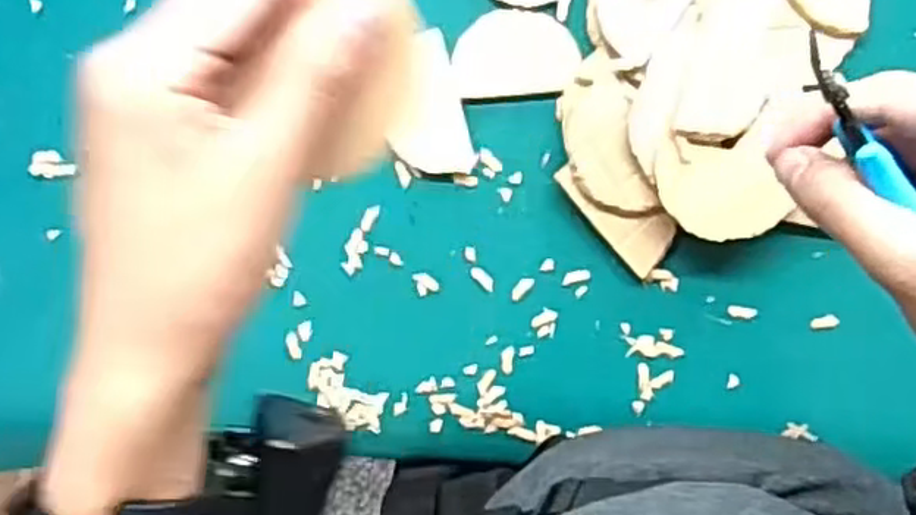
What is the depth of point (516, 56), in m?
0.473
